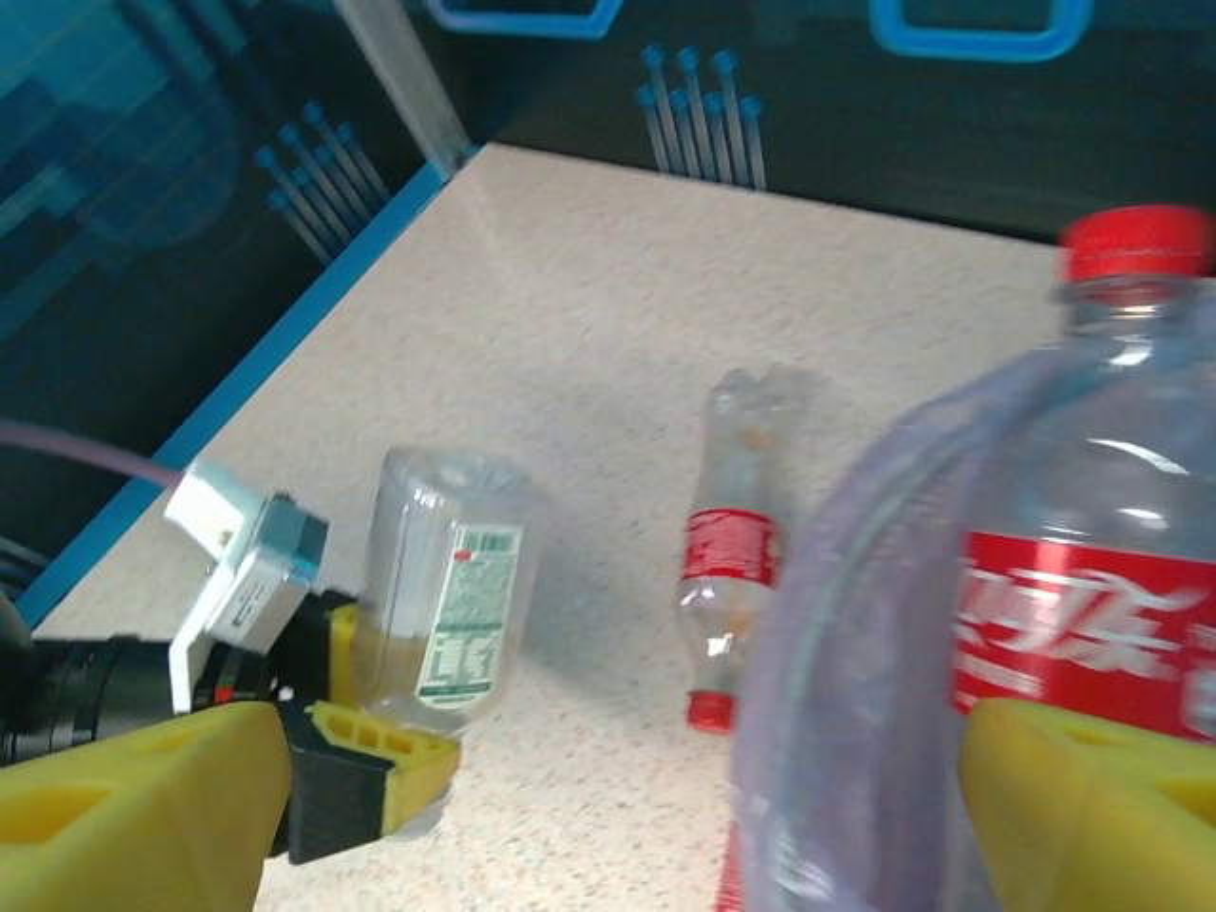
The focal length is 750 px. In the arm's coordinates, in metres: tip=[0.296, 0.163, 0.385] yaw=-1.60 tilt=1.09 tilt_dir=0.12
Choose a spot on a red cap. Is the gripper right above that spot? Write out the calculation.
Red cap: pixel (1137, 238)
Spot straight below the gripper: (729, 841)
Error right in the picture ≈ 0.116 m
Error up in the picture ≈ 0.120 m
Picture right, in the arm's axes = (cos(yaw), sin(yaw)) = (cos(-1.60), sin(-1.60)) = (-0.029, -1.000)
Picture up, in the arm's axes = (-sin(yaw), cos(yaw)) = (1.000, -0.029)
Move = error right × picture right + error up × picture up = 0.116 × (-0.029, -1.000) + 0.120 × (1.000, -0.029) = (0.117, -0.119) m
Target = tip + move = (0.296, 0.163) + (0.117, -0.119) = (0.413, 0.044) m
Length of the move = √(0.117² + (-0.119)²) = 0.167 m
Lined up (within 0.02 m)? 0.167 ≥ 0.02, so no
